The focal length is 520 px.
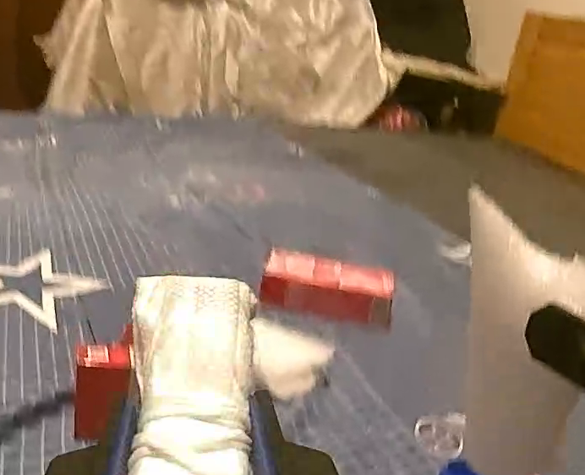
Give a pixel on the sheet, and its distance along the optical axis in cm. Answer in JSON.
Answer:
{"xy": [510, 320], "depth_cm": 17.7}

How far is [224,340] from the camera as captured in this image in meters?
0.118

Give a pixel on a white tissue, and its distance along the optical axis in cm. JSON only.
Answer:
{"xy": [292, 359], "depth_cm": 36.7}

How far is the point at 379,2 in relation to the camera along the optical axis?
5.691 feet

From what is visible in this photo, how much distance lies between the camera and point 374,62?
5.233ft

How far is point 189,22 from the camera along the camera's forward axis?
145.0 cm

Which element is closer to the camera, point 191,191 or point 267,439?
point 267,439

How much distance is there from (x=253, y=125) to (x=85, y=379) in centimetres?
105.6

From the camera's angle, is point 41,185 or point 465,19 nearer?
point 41,185

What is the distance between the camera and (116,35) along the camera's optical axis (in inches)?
53.23

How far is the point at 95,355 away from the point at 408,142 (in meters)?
1.233

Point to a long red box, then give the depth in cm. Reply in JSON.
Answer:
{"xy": [327, 286], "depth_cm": 47.7}

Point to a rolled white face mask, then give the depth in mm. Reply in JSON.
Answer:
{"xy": [188, 389], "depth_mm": 105}

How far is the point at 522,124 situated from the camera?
5.373ft

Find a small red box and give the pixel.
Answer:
[98,395]

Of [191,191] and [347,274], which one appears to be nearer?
[347,274]

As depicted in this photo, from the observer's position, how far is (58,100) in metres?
1.331

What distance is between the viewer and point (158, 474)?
0.287 feet

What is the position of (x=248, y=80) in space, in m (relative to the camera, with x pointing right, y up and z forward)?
(-0.120, 0.480, 1.537)

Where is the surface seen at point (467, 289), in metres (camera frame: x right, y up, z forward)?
(0.208, -0.056, 0.586)

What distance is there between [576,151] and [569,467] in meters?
1.387

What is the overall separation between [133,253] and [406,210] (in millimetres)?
469
